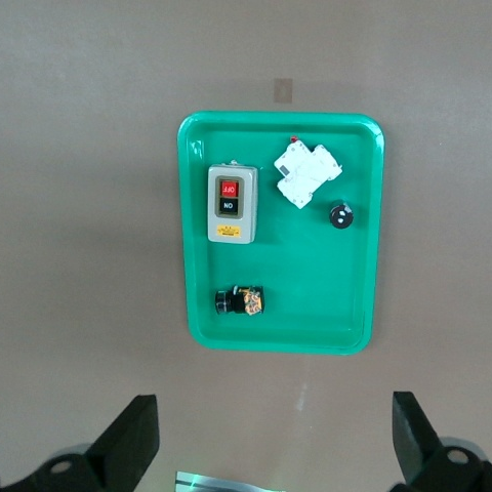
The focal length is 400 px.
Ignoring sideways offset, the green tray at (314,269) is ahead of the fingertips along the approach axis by 40.9 centimeters.
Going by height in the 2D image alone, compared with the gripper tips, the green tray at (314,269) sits higher.
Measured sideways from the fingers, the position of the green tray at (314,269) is 2.6 centimeters right.
